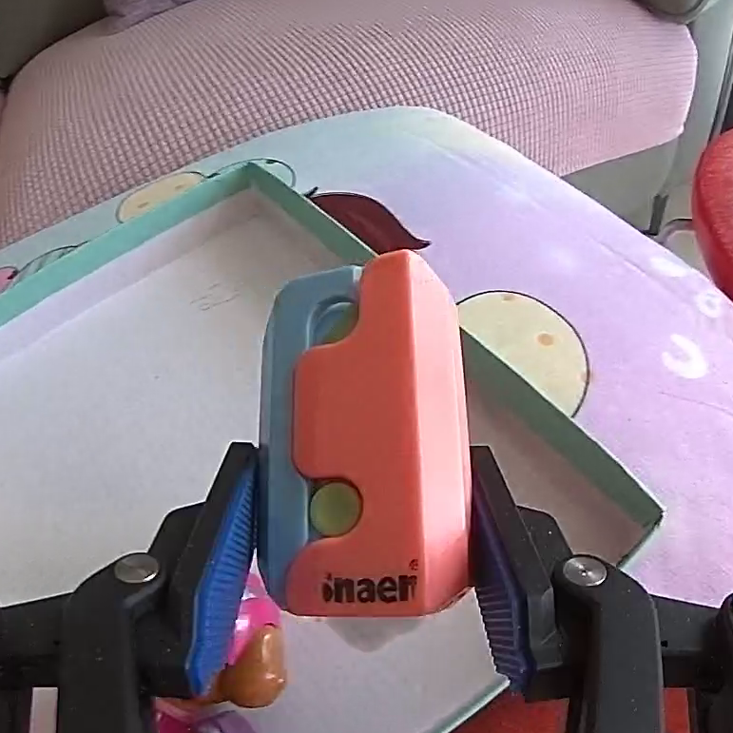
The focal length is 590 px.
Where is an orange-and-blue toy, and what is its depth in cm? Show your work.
Position in the image: (366, 417)
Opposite edges: (260, 433), (467, 433)
Apparent size = 467 − 260 = 207 px
True size ≈ 3.9 cm
Depth = focal length × true size / apparent size = 590 × 3.9 / 207 = 11.1 cm
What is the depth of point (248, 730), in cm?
12.5
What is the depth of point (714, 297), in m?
0.225
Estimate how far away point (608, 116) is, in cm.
55.2
